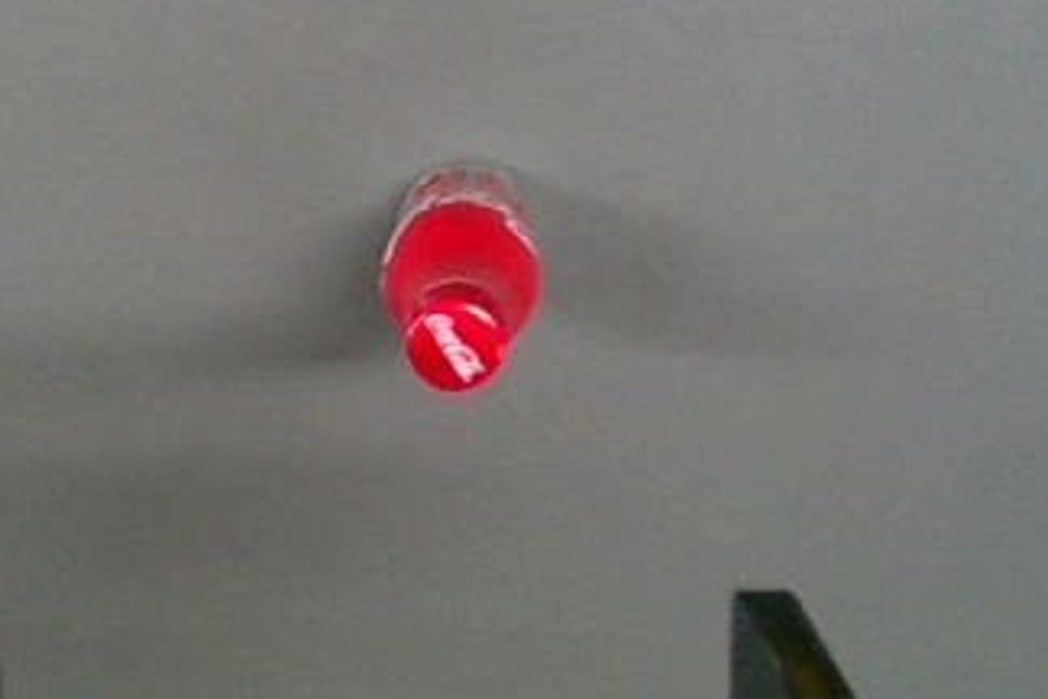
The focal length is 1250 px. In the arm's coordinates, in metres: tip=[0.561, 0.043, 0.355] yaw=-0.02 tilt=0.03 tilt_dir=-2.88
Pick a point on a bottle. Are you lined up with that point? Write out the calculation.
Bottle: pixel (460, 273)
Where the gripper would land: (421, 272)
Offset right in the picture: about 0.011 m
Offset up in the picture: about 0.000 m
Picture right, in the arm's axes = (cos(yaw), sin(yaw)) = (cos(-0.02), sin(-0.02)) = (1.000, -0.020)
Picture up, in the arm's axes = (-sin(yaw), cos(yaw)) = (0.020, 1.000)
Move = offset right * picture right + offset up * picture up = 0.011 * (1.000, -0.020) + 0.000 * (0.020, 1.000) = (0.011, 0.000) m
Goal = tip + move = (0.561, 0.043) + (0.011, 0.000) = (0.572, 0.043) m
Distance to move = sqrt(0.011^2 + 0.000^2) = 0.011 m
Lined up (within 0.02 m)? 0.011 < 0.02, so yes
